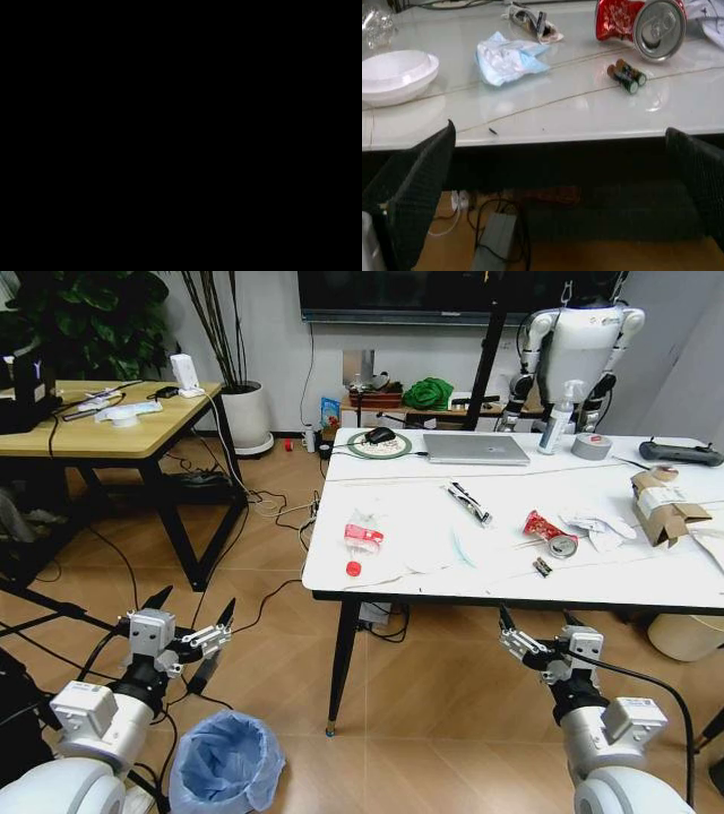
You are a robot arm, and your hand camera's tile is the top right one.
Find the depth of the spot at (x=512, y=233). (Unit: cm) No need to be exact.
107
Find the depth of the spot at (x=688, y=114). (Unit: cm) No need to be exact.
20
Find the depth of the spot at (x=580, y=75). (Unit: cm) No need to be exact.
27
